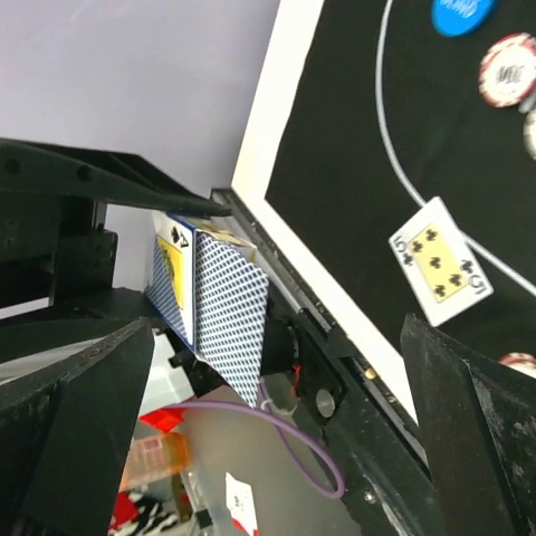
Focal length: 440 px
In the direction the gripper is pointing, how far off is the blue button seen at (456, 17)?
The blue button seen at (456, 17): 26.3cm.
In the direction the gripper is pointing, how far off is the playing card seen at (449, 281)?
The playing card seen at (449, 281): 13.1cm.
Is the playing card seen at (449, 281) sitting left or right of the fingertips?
right
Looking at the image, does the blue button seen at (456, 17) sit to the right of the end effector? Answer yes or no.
yes
